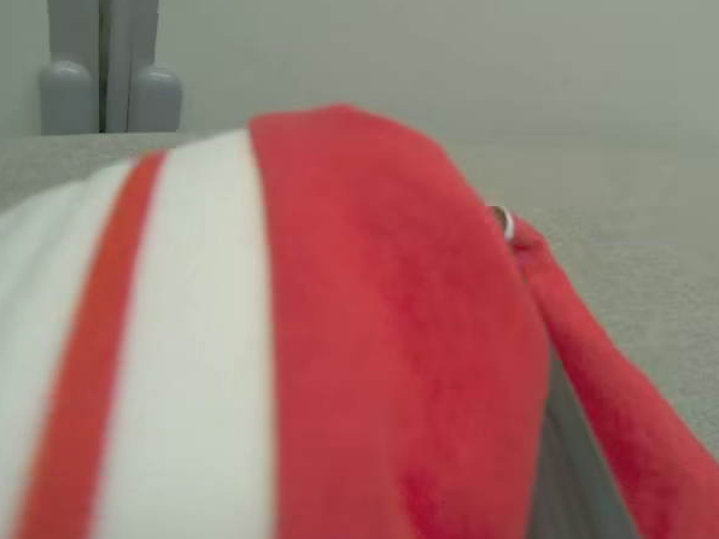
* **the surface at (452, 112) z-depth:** 68.9 cm.
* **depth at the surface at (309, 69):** 59.4 cm.
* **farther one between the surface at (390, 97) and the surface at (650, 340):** The surface at (390, 97).
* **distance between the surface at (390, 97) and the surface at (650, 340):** 45.3 cm.
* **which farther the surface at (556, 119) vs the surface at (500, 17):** The surface at (556, 119).
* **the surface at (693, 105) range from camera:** 80.1 cm.
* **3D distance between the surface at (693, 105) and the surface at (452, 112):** 40.1 cm.
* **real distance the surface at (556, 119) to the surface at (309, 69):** 34.5 cm.
